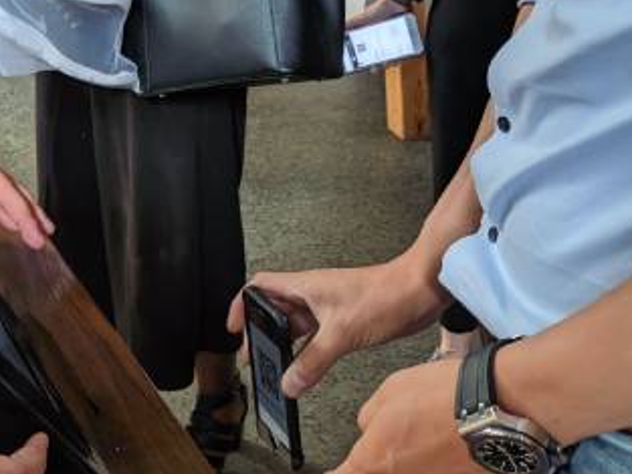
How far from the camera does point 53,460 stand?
0.69 m

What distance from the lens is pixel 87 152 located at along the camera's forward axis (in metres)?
1.93

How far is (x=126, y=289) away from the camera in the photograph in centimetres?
187

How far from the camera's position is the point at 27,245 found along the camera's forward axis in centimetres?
118

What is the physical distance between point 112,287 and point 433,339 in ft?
3.04

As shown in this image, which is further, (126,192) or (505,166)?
(126,192)

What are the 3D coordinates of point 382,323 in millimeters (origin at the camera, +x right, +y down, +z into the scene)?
(52, 70, 933)

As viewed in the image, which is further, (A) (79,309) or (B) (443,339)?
(B) (443,339)

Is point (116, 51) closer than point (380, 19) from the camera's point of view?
Yes

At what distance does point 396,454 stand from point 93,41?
1122 mm

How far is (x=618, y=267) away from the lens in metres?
0.68

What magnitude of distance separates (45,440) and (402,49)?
1416 mm

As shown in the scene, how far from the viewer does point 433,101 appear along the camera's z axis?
7.60ft

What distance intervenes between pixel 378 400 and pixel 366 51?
133cm

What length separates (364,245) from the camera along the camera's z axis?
9.95ft

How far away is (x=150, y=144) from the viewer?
5.70 feet

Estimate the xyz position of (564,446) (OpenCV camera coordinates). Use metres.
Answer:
(0.13, 0.12, 0.65)

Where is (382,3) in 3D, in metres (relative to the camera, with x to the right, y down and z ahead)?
(0.13, -0.46, 2.30)

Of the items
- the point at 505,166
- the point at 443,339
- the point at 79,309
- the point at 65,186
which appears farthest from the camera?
the point at 443,339

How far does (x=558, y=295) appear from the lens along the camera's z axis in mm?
719

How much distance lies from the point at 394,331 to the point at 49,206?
46.3 inches

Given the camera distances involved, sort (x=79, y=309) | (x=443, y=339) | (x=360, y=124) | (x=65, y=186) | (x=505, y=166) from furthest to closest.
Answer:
(x=360, y=124)
(x=443, y=339)
(x=65, y=186)
(x=79, y=309)
(x=505, y=166)

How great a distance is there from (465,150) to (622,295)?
171 cm
